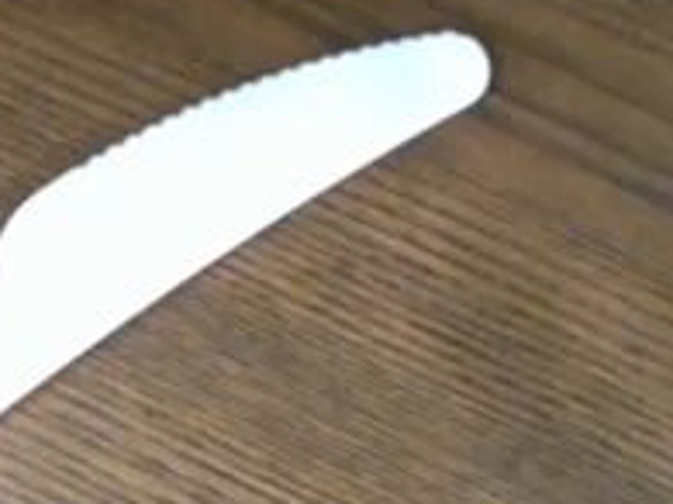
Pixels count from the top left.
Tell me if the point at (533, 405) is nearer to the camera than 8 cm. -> no
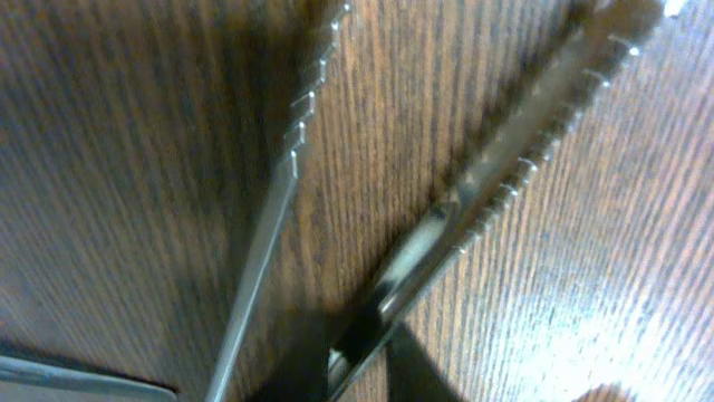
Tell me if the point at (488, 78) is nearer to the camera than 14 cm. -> yes
